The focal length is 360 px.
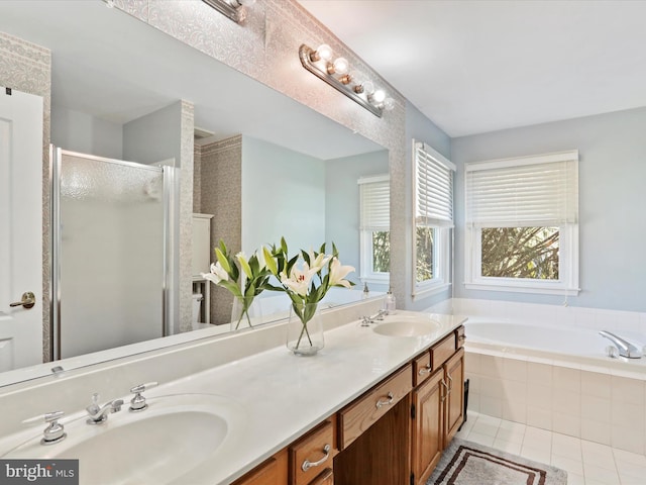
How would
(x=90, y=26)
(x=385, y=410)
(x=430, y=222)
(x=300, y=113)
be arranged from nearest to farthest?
(x=90, y=26), (x=385, y=410), (x=300, y=113), (x=430, y=222)

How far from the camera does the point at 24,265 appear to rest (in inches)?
34.8

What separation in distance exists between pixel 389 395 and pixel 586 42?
224cm

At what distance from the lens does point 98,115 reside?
40.2 inches

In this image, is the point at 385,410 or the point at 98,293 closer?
the point at 98,293

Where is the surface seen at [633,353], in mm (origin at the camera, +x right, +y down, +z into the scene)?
(2060, 734, 2371)

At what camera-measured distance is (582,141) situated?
321 cm

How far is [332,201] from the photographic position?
2004 mm

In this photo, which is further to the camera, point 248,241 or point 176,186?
point 248,241

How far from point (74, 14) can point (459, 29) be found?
1795mm

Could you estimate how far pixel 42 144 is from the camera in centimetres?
91

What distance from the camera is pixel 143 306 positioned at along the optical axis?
45.3 inches

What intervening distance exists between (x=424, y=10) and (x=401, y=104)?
1.03 m

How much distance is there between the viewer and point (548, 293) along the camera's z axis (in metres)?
3.38

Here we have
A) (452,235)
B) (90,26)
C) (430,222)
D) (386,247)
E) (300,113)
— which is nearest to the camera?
(90,26)

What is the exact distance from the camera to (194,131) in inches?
51.0

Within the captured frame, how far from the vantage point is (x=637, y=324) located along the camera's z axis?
9.86ft

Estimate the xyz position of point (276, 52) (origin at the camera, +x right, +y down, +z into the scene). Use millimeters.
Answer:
(-218, -884, 1659)

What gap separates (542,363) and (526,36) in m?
2.05

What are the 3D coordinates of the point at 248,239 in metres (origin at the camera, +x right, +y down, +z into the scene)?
(-0.31, -0.01, 1.49)

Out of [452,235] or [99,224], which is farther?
[452,235]

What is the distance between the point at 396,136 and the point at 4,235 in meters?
2.42

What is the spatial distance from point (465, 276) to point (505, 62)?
7.11 ft
